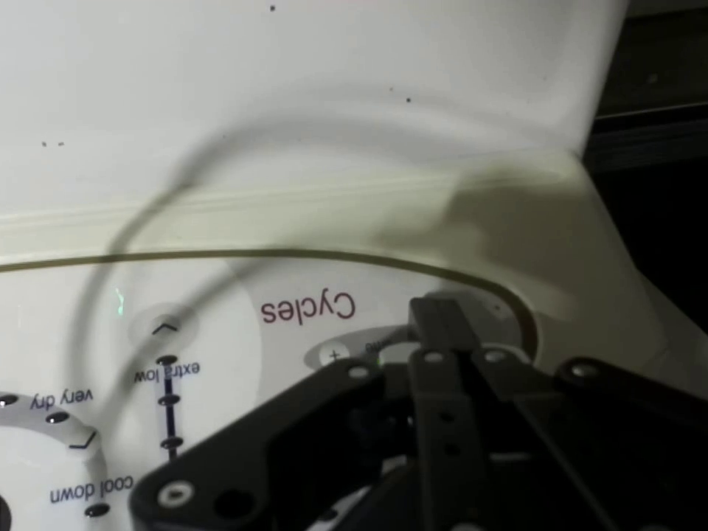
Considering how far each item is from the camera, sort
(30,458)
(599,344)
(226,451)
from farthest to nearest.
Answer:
(599,344)
(30,458)
(226,451)

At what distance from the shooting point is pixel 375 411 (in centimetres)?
12.0

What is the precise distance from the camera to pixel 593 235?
0.202 meters

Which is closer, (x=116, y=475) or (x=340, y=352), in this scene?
(x=116, y=475)

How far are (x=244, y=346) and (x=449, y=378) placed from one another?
75mm

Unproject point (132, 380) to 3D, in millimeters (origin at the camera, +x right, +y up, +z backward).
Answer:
(-66, -35, -160)

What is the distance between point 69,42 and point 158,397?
0.364 ft

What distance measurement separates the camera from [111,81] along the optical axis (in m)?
0.172

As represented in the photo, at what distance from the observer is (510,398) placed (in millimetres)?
109

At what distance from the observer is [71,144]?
0.591ft

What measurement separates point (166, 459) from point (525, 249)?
0.137 m

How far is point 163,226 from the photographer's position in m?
0.189

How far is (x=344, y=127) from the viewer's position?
0.199 meters

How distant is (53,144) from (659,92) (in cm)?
126.7

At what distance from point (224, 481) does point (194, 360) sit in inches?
3.27

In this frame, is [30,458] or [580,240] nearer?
[30,458]

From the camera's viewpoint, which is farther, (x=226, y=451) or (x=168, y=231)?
(x=168, y=231)

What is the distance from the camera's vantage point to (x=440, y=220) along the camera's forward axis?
0.662 ft

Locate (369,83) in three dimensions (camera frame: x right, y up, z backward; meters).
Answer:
(0.006, 0.064, -0.191)

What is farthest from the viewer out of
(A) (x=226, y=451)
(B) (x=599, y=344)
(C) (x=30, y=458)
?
(B) (x=599, y=344)

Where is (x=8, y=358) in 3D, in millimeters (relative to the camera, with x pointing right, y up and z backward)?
(-103, -28, -159)

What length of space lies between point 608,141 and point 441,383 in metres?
1.198

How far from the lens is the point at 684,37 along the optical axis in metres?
1.147
